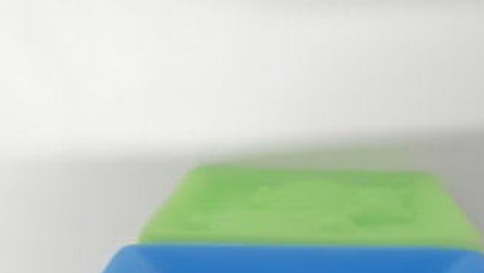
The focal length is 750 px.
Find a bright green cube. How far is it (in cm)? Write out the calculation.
Location: (224, 203)
Edge pixels: (165, 204), (461, 211)
Size in the image = sqrt((461 - 165)^2 + (211 - 204)^2) = 296 px
True size ≈ 5.1 cm
Depth = focal length * true size / size in the image = 750 * 5.1 / 296 = 12.9 cm
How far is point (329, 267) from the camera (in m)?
0.104
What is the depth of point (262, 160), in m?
0.160
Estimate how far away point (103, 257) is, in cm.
16.6
